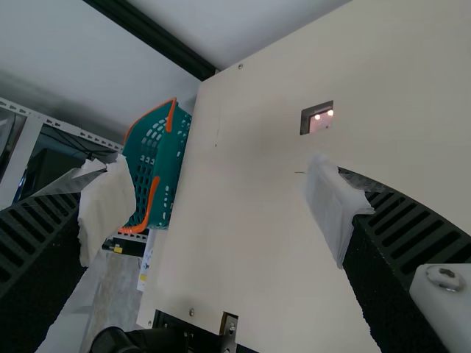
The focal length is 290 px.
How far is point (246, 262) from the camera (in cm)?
50.2
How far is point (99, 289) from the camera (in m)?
2.576
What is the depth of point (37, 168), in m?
1.180
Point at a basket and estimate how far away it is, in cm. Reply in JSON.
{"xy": [144, 143], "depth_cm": 94.8}
